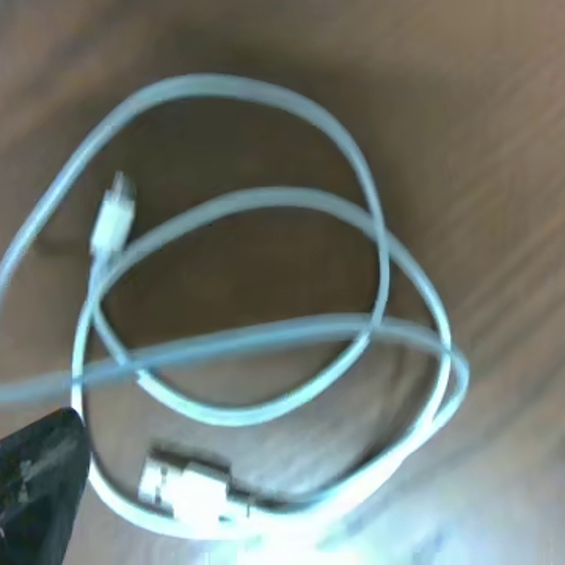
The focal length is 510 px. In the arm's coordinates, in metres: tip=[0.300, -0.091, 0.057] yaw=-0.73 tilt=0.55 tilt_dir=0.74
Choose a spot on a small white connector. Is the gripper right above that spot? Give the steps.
Small white connector: at (115, 217)
Spot straight below the gripper: (320, 415)
Offset right in the picture: about -0.063 m
Offset up in the picture: about 0.060 m
Picture right, in the arm's axes = (cos(yaw), sin(yaw)) = (cos(-0.73), sin(-0.73)) = (0.745, -0.667)
Picture up, in the arm's axes = (-sin(yaw), cos(yaw)) = (0.667, 0.745)
Move = offset right * picture right + offset up * picture up = -0.063 * (0.745, -0.667) + 0.060 * (0.667, 0.745) = (-0.007, 0.087) m
Goal = tip + move = (0.300, -0.091) + (-0.007, 0.087) = (0.293, -0.004) m
Distance to move = sqrt((-0.007)^2 + 0.087^2) = 0.087 m
Lined up (within 0.02 m)? 0.087 >= 0.02, so no
